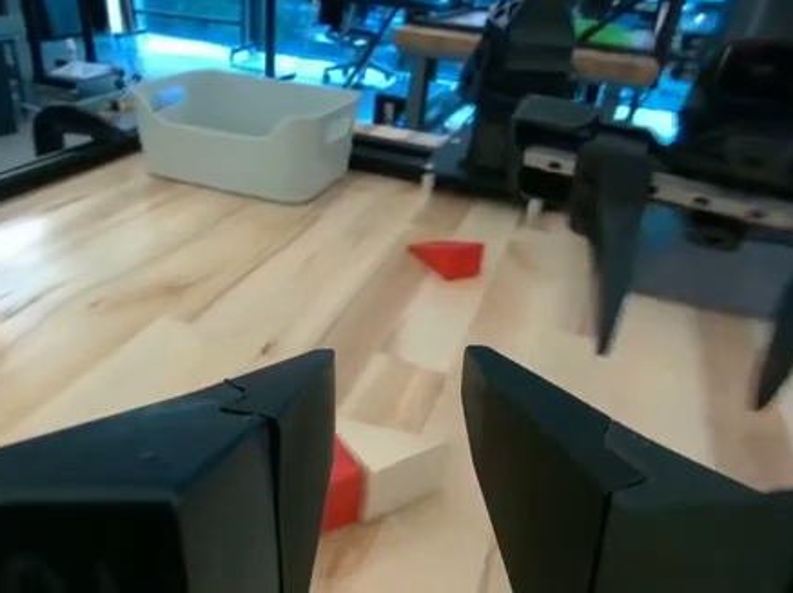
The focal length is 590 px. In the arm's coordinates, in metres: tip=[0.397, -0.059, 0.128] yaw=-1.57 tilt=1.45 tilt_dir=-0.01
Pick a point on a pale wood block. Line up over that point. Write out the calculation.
Pale wood block: pixel (394, 466)
Going straight down, the gripper lands: below the image
Gap right in the image ≈ 0.021 m
Gap up in the image ≈ 0.087 m
Image right, in the arm's axes = (cos(yaw), sin(yaw)) = (cos(-1.57), sin(-1.57)) = (0.001, -1.000)
Image up, in the arm's axes = (-sin(yaw), cos(yaw)) = (1.000, 0.001)
Move = gap right · image right + gap up · image up = 0.021 · (0.001, -1.000) + 0.087 · (1.000, 0.001) = (0.087, -0.021) m
Target = tip + move = (0.397, -0.059) + (0.087, -0.021) = (0.484, -0.080) m
Distance to move = √(0.087² + (-0.021)²) = 0.089 m
Lined up before the move (within 0.02 m)? 0.089 ≥ 0.02, so no
